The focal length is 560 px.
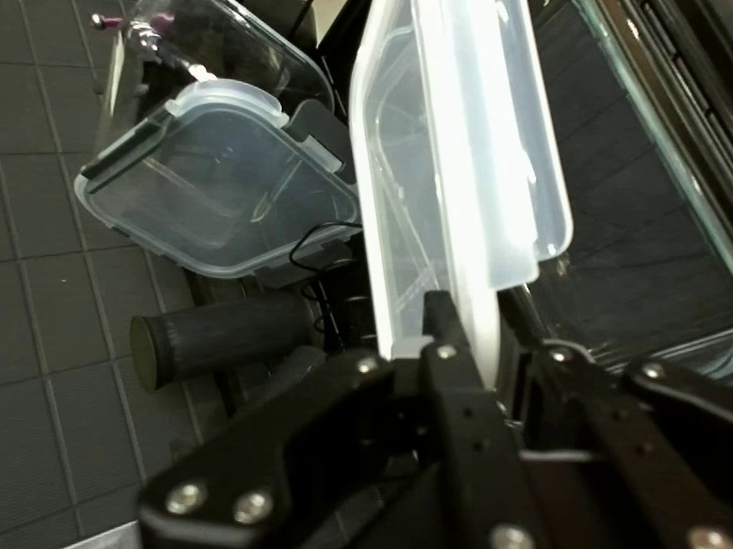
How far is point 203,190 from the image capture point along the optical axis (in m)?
0.390

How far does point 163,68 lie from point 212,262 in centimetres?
17.6

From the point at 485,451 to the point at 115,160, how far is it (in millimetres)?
329

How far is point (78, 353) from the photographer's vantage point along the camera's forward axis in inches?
17.54

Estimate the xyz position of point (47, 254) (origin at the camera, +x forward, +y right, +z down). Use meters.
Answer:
(0.463, -0.262, -0.017)

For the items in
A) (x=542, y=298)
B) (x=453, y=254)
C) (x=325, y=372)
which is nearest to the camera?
(x=325, y=372)

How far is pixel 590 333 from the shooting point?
0.904ft

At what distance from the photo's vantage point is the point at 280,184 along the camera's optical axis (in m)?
0.377

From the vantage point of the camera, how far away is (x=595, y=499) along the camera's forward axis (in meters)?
0.086

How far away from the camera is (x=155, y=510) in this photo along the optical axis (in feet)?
0.257

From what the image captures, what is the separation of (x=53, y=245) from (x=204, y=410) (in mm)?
186

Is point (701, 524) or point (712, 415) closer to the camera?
point (701, 524)

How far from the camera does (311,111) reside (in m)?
0.331

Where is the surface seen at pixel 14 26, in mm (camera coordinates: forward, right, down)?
(537, -334, -237)

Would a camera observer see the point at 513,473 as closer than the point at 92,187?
Yes

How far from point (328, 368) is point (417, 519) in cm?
4.4

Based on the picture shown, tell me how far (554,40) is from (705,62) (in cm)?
7.0

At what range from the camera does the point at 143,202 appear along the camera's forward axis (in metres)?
0.392

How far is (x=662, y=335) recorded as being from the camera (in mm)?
248

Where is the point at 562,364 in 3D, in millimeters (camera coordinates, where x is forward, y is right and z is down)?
(123, 43, 20)

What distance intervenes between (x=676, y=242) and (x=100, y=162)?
32.4 cm

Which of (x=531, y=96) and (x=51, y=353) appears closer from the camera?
(x=531, y=96)

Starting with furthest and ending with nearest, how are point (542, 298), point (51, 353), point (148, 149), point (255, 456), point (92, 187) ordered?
point (51, 353) → point (92, 187) → point (148, 149) → point (542, 298) → point (255, 456)
